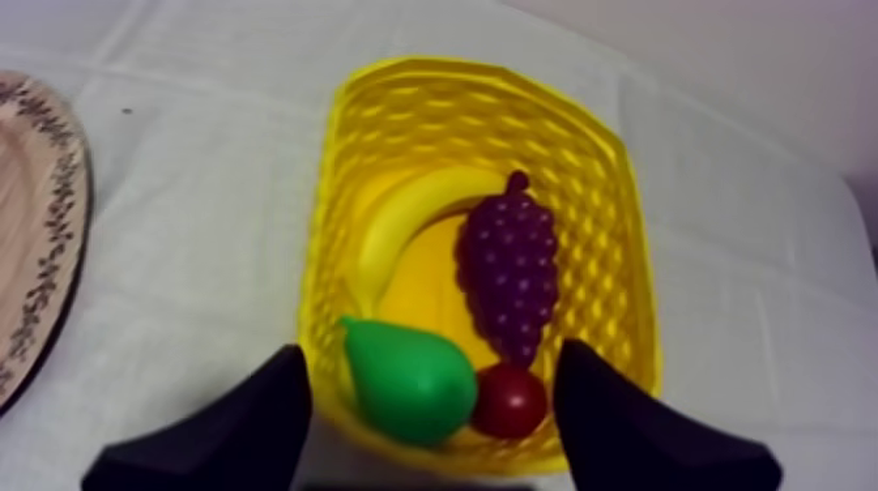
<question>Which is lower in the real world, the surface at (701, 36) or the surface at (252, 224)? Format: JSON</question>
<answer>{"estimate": "surface at (252, 224)"}</answer>
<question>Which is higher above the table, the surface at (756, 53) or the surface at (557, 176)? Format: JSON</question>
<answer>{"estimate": "surface at (756, 53)"}</answer>
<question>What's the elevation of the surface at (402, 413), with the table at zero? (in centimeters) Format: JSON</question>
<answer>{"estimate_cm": 9.6}</answer>
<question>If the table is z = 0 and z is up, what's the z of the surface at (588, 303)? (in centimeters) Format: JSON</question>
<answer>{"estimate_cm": 4.6}</answer>
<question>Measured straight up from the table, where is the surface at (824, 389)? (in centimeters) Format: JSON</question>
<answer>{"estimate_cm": 0.0}</answer>
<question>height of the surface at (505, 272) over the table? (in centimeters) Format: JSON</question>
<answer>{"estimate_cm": 3.9}</answer>
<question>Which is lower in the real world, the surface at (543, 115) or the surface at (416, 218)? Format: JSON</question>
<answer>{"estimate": "surface at (416, 218)"}</answer>
